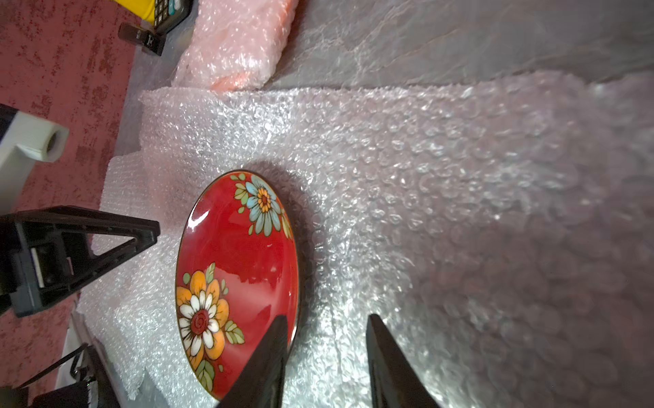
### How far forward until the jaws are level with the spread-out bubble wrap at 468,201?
3.6cm

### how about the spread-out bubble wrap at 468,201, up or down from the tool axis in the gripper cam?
Up

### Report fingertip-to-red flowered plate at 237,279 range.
12.0cm

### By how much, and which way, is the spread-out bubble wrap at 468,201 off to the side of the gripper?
Right 6.9cm

